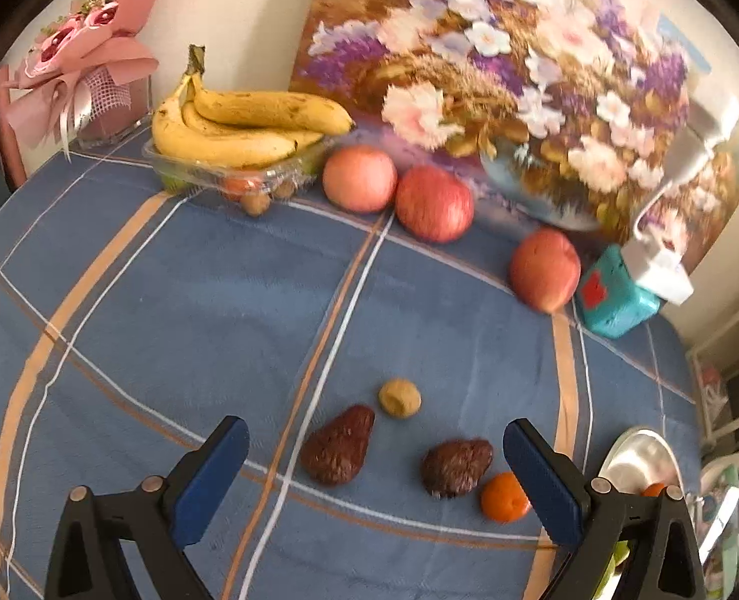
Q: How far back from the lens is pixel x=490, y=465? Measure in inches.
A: 6.9in
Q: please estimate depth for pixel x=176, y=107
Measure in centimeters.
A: 21.5cm
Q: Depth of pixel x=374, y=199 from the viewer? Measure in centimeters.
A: 27.0cm
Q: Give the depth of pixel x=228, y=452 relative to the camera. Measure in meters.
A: 0.082m
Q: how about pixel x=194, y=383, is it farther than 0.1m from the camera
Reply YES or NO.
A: YES
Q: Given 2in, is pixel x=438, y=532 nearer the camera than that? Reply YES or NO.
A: NO
